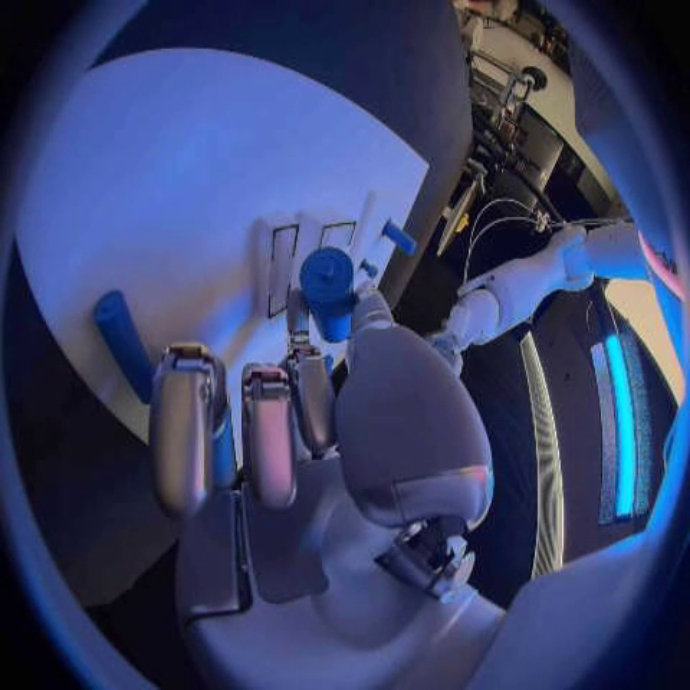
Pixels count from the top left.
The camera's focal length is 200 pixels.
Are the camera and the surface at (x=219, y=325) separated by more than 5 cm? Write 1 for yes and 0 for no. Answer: 1
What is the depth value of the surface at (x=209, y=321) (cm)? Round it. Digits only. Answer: 10
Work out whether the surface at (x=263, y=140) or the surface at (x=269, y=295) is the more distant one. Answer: surface at (x=269, y=295)
